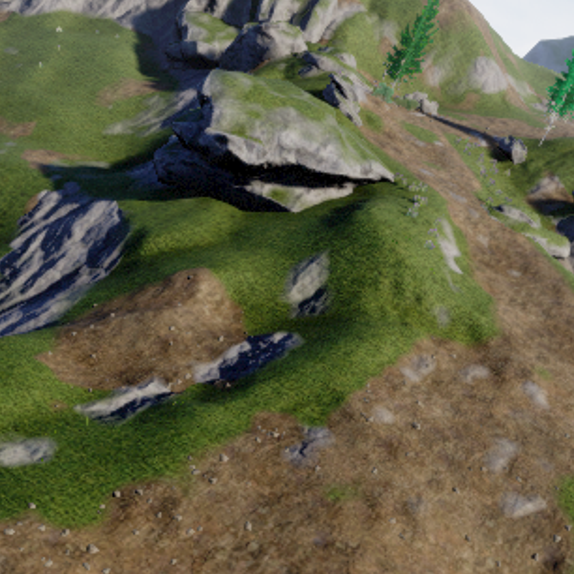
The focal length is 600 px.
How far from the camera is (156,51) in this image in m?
75.3

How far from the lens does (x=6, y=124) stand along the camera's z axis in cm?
5827

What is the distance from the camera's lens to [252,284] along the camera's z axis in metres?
33.7

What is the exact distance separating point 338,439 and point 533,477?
7698 millimetres

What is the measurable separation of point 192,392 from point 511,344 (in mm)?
16685

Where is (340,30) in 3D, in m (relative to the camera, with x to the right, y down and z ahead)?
(5.00, -26.11, 71.46)

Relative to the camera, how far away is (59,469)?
64.2 ft

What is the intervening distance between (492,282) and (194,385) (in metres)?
20.0

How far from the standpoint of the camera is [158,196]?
42.9m

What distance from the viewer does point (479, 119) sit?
6940 cm

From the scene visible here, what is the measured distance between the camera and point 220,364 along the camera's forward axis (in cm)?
2804

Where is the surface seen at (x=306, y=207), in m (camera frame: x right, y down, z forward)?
(1.03, -4.74, 40.82)

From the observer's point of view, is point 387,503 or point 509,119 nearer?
point 387,503

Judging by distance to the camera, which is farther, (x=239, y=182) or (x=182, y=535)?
(x=239, y=182)

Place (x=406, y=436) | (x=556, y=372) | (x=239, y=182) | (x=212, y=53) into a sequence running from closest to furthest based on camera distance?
(x=406, y=436)
(x=556, y=372)
(x=239, y=182)
(x=212, y=53)

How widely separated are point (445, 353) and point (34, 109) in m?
48.8

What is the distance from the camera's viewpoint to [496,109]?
7442 centimetres

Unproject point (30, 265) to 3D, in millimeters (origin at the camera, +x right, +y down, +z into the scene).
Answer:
(-17314, -1378, 39598)

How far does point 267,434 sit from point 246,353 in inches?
261

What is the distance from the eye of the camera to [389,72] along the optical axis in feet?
217

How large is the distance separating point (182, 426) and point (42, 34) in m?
66.0

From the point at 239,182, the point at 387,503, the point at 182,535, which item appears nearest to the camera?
the point at 182,535

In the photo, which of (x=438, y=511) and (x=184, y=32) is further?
(x=184, y=32)
